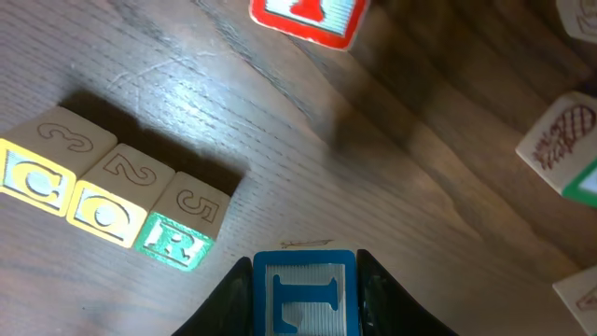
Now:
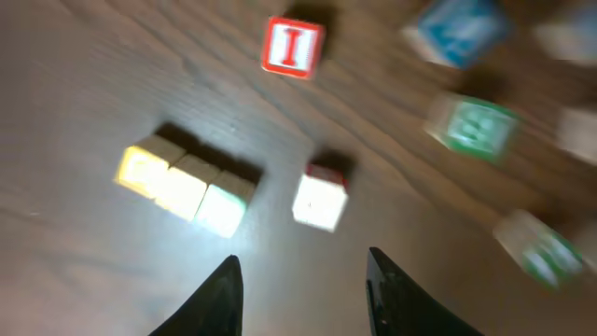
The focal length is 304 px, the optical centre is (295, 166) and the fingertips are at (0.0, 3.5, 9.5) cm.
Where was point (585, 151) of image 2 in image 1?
out of view
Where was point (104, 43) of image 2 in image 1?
out of view
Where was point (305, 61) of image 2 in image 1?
[342, 14]
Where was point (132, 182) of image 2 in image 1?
[22, 190]
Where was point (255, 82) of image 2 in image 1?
[234, 34]
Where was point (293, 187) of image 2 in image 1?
[287, 201]
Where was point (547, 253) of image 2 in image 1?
out of view
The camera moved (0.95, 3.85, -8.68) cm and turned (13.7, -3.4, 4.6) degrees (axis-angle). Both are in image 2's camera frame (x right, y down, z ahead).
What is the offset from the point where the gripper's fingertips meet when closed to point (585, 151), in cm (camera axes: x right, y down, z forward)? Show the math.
In image 1: out of view, so can't triangulate
Depth ≈ 19.4 cm
Right of the camera ≈ 18.7 cm
Down from the camera ≈ -1.0 cm
Offset = (right, down, depth) - fingertips = (18.7, -1.0, 19.4) - (0.0, 3.5, 9.5) = (18.7, -4.5, 9.9) cm
Between the fingers? no
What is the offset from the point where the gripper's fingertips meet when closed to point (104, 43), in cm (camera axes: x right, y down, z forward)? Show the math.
In image 1: out of view, so can't triangulate
Depth ≈ 20.8 cm
Right of the camera ≈ -13.3 cm
Down from the camera ≈ -8.5 cm
Offset = (right, down, depth) - fingertips = (-13.3, -8.5, 20.8) - (0.0, 3.5, 9.5) = (-13.3, -12.0, 11.3) cm
Between the fingers? no
